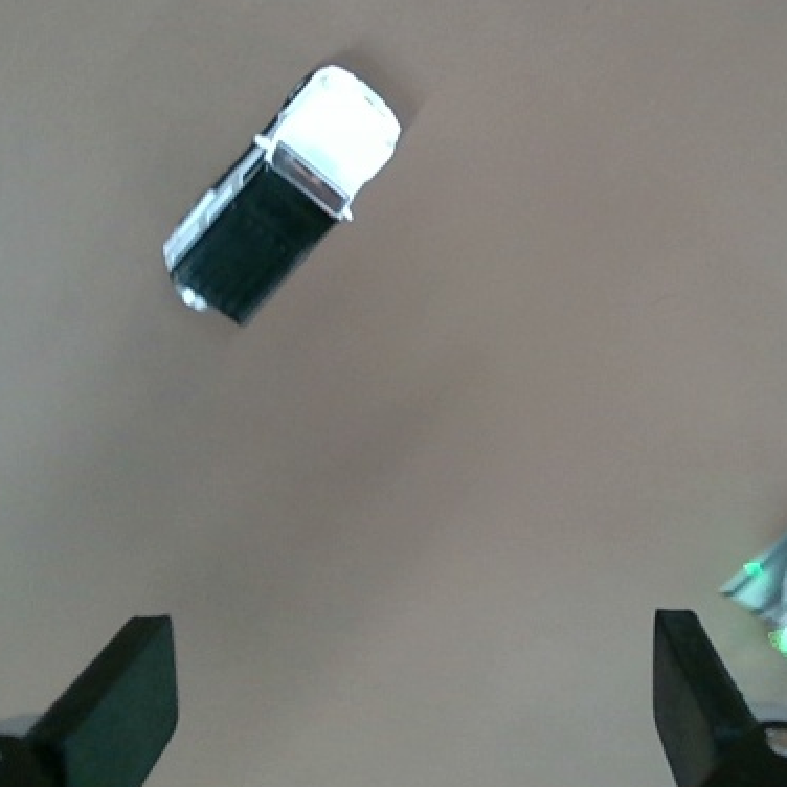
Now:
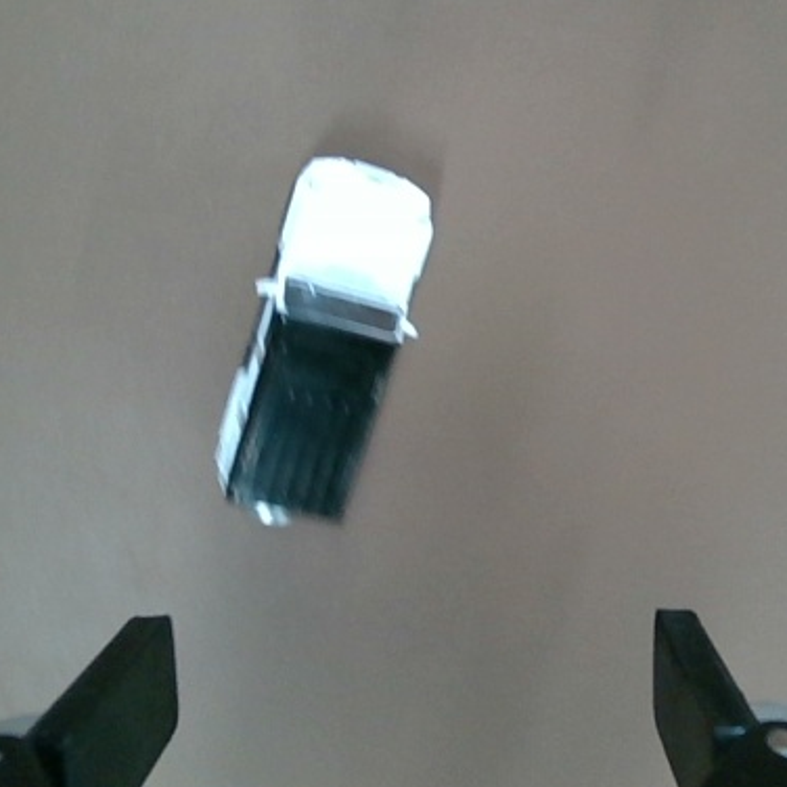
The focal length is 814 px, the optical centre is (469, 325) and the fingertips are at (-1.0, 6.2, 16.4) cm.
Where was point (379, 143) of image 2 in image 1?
[383, 74]
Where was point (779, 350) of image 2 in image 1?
[597, 343]
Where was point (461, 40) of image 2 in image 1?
[471, 28]
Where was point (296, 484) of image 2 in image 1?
[222, 286]
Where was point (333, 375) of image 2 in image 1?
[284, 222]
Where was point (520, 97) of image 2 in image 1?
[494, 87]
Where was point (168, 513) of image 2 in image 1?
[109, 268]
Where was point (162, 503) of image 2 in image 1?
[107, 259]
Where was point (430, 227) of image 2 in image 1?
[392, 149]
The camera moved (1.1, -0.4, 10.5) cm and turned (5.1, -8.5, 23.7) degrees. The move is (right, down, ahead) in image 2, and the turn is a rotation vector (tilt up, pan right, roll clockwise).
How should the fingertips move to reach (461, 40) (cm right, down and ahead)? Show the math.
In image 1: (471, 28)
Lens distortion: small
Corrected for the turn = (471, 28) rotated by (-5.1, 8.5, -23.7) degrees = (485, 105)
Disparity in y = 105 - 40 = 65 px
Pixels from centre = 105 - 325 = -220 px
Depth = (focal length · move down - pixels from centre · move ahead) / disparity = (814 · (-0.4) - (-220) · 10.5) / 65 = (-325.6 - (-2310)) / 65 = 1984.4 / 65 = 30.5 cm
Right of the camera = (x - centre x) · depth / focal length = (461 - 469) · 30.5 / 814 = -0.3 cm
Down from the camera = (y - centre y) · depth / focal length = (40 - 325) · 30.5 / 814 = -10.7 cm
Offset = (right, down, depth) - fingertips = (-0.3, -10.7, 30.5) - (-1.0, 6.2, 16.4) = (0.7, -16.9, 14.1) cm
Between the fingers? no
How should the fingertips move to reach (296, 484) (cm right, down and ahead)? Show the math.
In image 1: (222, 286)
Lens distortion: small
Corrected for the turn = (222, 286) rotated by (-5.1, 8.5, -23.7) degrees = (365, 432)
Disparity in x = 365 - 296 = 69 px
Pixels from centre = 365 - 469 = -104 px
Depth = (focal length · move right - pixels from centre · move ahead) / disparity = (814 · 1.1 - (-104) · 10.5) / 69 = (895.4 - (-1092)) / 69 = 1987.4 / 69 = 28.8 cm
Right of the camera = (x - centre x) · depth / focal length = (296 - 469) · 28.8 / 814 = -6.1 cm
Down from the camera = (y - centre y) · depth / focal length = (484 - 325) · 28.8 / 814 = 5.6 cm
Offset = (right, down, depth) - fingertips = (-6.1, 5.6, 28.8) - (-1.0, 6.2, 16.4) = (-5.1, -0.6, 12.4) cm
Between the fingers? no
